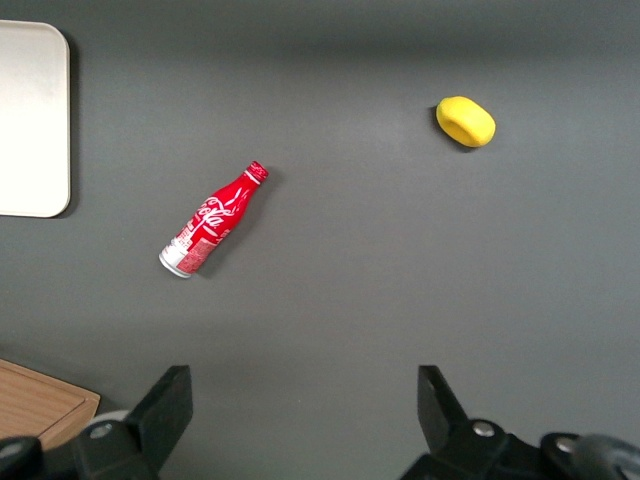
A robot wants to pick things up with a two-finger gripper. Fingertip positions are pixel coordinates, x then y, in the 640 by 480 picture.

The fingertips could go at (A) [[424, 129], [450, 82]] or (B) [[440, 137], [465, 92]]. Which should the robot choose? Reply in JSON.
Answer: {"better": "B", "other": "slips"}

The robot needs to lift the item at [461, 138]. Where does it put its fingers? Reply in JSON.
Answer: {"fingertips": [[450, 141], [477, 102]]}

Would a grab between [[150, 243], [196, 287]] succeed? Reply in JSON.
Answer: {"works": false, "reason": "slips"}

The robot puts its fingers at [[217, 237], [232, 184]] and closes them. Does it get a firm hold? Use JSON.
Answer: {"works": false, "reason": "too_narrow"}

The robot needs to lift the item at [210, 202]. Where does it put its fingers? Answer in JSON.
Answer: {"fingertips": [[200, 200], [238, 234]]}

